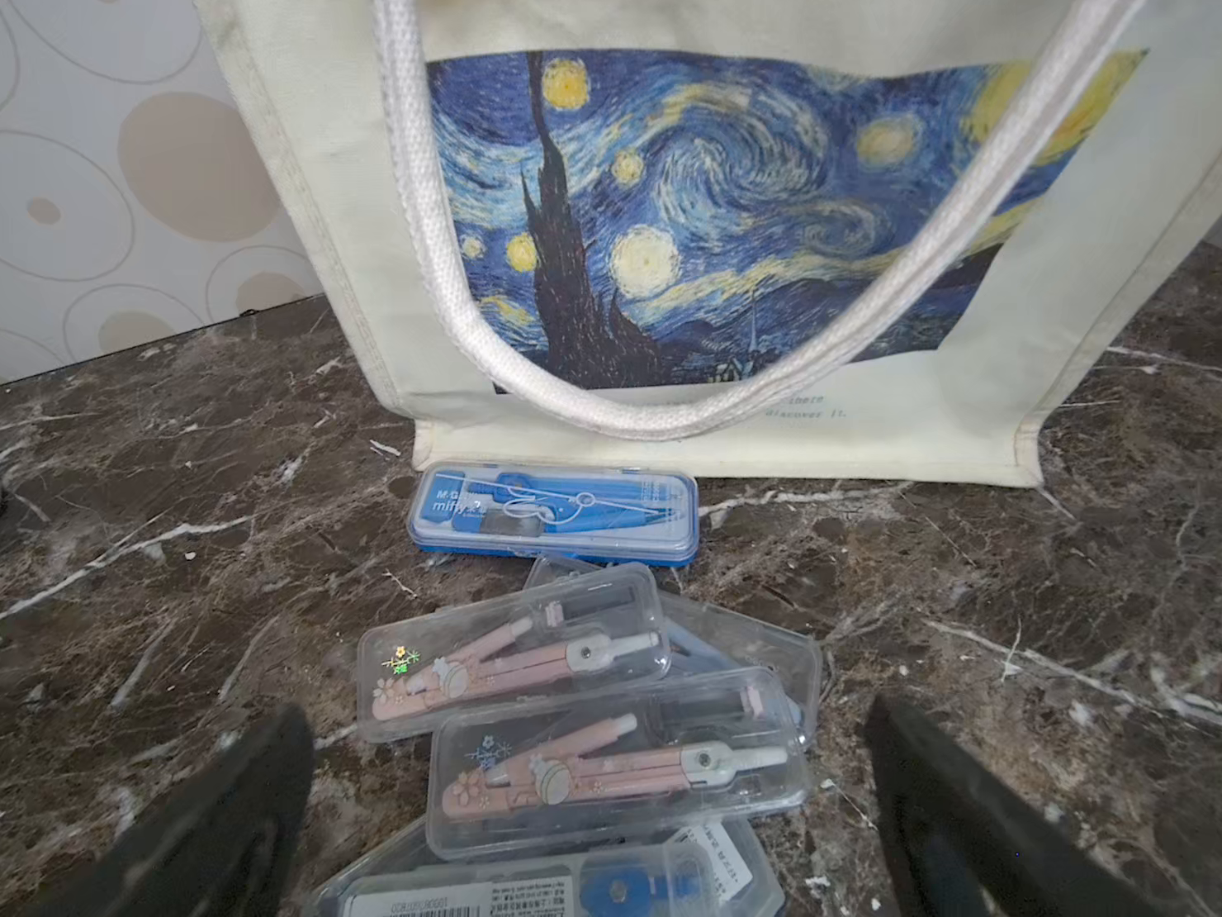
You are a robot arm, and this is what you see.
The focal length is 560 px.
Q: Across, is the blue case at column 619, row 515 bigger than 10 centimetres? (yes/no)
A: No
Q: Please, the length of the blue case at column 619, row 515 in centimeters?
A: Approx. 15.5 centimetres
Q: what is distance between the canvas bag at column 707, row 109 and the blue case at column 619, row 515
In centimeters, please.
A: Approx. 18.1 centimetres
